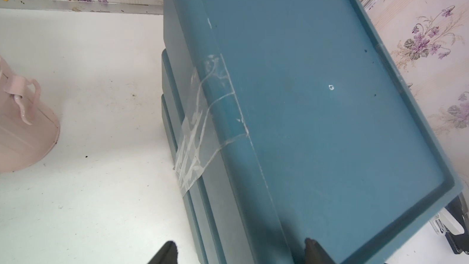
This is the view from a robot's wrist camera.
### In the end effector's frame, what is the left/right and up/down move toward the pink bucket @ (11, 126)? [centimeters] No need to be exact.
22 cm left and 1 cm up.

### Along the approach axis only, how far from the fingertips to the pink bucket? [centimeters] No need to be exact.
11 cm.

